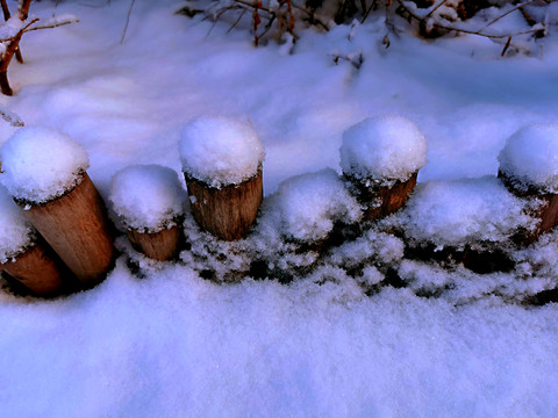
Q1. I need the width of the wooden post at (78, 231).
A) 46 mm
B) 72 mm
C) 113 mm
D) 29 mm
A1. B) 72 mm

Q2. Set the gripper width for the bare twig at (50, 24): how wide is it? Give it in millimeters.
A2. 11 mm

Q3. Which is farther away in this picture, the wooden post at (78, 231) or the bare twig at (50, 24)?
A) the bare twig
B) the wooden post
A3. A) the bare twig

